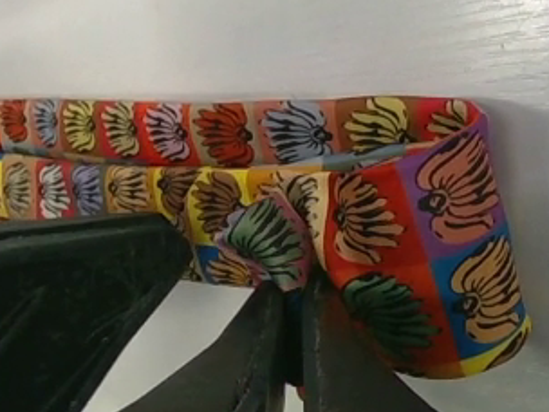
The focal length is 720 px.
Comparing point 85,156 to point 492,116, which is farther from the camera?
point 85,156

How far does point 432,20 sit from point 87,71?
124 mm

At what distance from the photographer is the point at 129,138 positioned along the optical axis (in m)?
0.21

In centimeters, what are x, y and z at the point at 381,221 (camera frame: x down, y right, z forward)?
(0.3, 1.9, 12.5)

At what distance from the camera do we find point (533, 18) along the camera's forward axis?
12.5 cm

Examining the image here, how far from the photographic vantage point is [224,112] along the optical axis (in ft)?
0.59

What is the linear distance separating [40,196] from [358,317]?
14.6 cm

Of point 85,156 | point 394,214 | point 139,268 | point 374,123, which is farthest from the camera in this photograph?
point 85,156

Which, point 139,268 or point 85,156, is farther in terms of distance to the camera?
point 85,156

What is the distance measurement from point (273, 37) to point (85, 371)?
9.0 centimetres

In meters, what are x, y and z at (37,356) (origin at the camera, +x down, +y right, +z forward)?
(0.034, -0.053, 0.164)

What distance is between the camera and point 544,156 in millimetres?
129

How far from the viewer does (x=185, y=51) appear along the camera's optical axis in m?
0.19

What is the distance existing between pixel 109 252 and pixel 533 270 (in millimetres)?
96

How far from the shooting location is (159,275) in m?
0.18

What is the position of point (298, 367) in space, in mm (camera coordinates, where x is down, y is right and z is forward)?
(27, 4, 119)

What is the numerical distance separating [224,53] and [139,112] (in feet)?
0.11

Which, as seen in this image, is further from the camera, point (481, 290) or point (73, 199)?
point (73, 199)

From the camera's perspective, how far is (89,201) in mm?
221

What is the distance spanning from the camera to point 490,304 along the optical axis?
0.414 feet

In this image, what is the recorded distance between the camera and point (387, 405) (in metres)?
0.08

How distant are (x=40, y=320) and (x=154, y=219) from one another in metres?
0.04

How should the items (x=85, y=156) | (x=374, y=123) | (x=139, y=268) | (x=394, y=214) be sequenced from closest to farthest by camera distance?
(x=394, y=214) < (x=374, y=123) < (x=139, y=268) < (x=85, y=156)
